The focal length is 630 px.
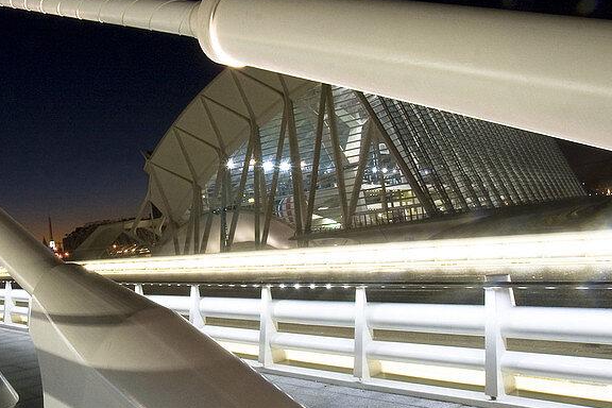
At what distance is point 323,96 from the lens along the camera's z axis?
38.1 metres

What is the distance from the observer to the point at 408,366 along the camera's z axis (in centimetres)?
665

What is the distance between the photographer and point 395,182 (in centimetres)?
5320

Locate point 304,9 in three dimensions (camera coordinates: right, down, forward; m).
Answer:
(-0.01, -0.63, 2.06)

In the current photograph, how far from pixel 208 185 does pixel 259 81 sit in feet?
60.6

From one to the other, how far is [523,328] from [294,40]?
377 centimetres

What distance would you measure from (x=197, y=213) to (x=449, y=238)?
2576cm

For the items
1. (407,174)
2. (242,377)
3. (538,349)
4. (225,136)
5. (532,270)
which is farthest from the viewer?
(225,136)

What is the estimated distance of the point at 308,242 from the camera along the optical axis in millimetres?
37071

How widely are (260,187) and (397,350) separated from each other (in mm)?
38262

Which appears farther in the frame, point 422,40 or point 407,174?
point 407,174

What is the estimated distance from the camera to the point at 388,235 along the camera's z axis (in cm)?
3534

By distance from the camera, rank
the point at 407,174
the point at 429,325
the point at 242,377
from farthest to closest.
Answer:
the point at 407,174 → the point at 429,325 → the point at 242,377

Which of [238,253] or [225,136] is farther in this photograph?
[225,136]

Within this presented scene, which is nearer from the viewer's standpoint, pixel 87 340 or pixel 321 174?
pixel 87 340

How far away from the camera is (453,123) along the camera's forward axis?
185 feet

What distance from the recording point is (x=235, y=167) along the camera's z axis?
202ft

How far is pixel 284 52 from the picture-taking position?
2.10 meters

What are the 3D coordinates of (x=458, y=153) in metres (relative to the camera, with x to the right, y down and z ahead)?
(11.65, -3.96, 51.40)

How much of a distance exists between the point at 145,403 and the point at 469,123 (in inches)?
2373

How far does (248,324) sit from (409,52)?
9.52 meters

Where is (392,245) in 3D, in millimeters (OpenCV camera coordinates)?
(3296, 1646, 25448)

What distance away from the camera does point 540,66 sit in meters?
1.67
